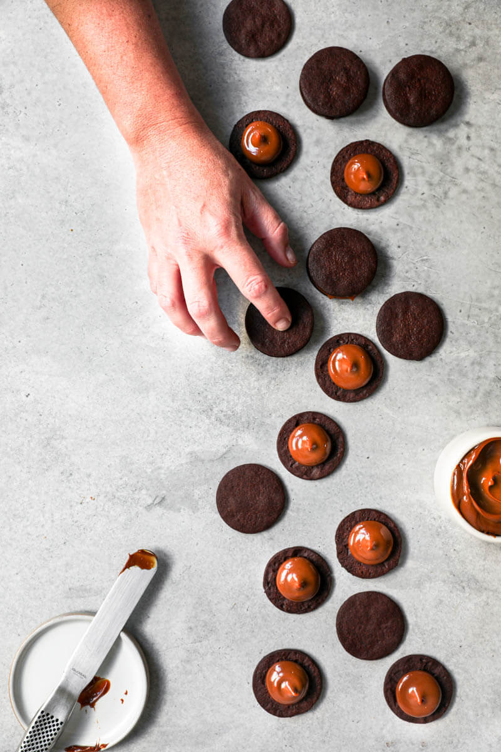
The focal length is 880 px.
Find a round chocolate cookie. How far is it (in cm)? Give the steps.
Pixel: (369, 625)
Opposite edges: (347, 598), (391, 652)
Size in the image = sqrt((391 - 347)**2 + (652 - 598)**2) = 70 px
Real size ~ 5.2 cm
Distance from the camera = focal length * real size / size in the image = 880 * 5.2 / 70 = 65.4 cm
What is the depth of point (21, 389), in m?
0.679
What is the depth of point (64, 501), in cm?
67.6
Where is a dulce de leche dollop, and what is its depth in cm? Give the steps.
Pixel: (297, 579)
Opposite edges: (287, 559), (308, 600)
Size in the image = sqrt((308 - 287)**2 + (600 - 559)**2) = 46 px
Real size ~ 3.4 cm
Distance from the camera = focal length * real size / size in the image = 880 * 3.4 / 46 = 65.0 cm
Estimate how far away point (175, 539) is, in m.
0.672
